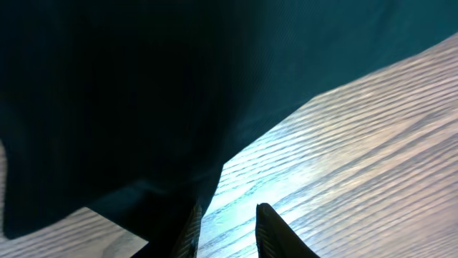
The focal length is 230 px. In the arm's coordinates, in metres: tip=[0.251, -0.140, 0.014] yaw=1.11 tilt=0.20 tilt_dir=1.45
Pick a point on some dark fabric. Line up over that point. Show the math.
Dark fabric: pixel (148, 83)
Where the gripper would land: (218, 178)
Error right in the image ~ -0.028 m
Error up in the image ~ 0.049 m
Image right, in the arm's axes = (cos(yaw), sin(yaw)) = (cos(1.11), sin(1.11)) = (0.445, 0.896)
Image up, in the arm's axes = (-sin(yaw), cos(yaw)) = (-0.896, 0.445)
Move = error right * image right + error up * image up = -0.028 * (0.445, 0.896) + 0.049 * (-0.896, 0.445) = (-0.056, -0.003) m
Goal = tip + move = (0.251, -0.140) + (-0.056, -0.003) = (0.195, -0.143) m
Length of the move = sqrt((-0.056)**2 + (-0.003)**2) = 0.056 m
Lined up already (within 0.02 m)? 0.056 >= 0.02, so no
